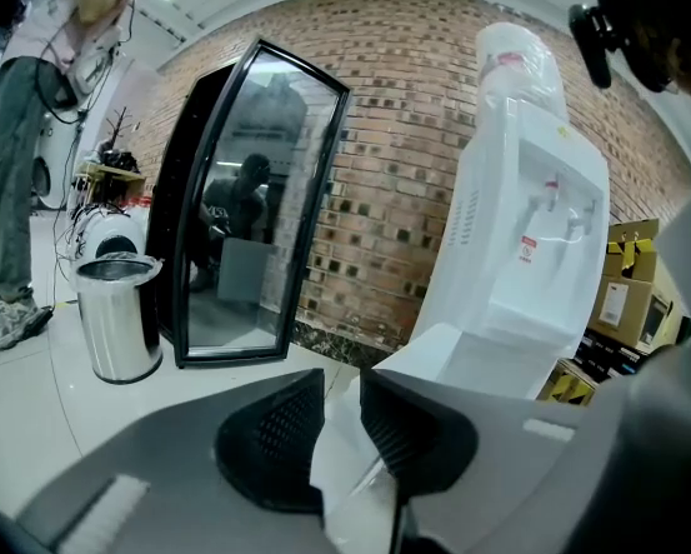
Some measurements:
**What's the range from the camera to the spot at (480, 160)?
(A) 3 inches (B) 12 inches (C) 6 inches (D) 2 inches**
(B)

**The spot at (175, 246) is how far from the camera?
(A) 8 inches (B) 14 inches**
(B)

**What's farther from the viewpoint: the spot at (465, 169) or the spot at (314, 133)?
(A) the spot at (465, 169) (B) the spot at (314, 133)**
(B)

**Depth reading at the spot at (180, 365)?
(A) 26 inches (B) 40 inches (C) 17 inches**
(C)

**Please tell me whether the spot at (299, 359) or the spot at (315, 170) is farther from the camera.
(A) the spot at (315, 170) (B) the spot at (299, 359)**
(B)

